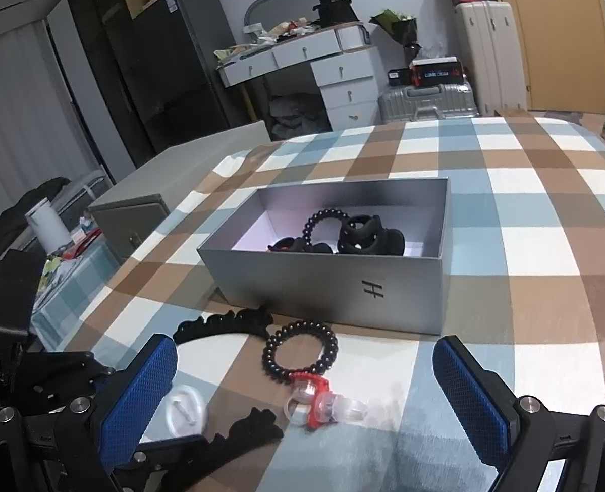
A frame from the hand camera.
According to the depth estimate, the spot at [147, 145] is 8ft from the camera.
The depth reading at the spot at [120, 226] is 2ft.
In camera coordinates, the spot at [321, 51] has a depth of 5ft.
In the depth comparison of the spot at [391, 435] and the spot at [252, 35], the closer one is the spot at [391, 435].
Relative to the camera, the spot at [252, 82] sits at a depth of 7ft.
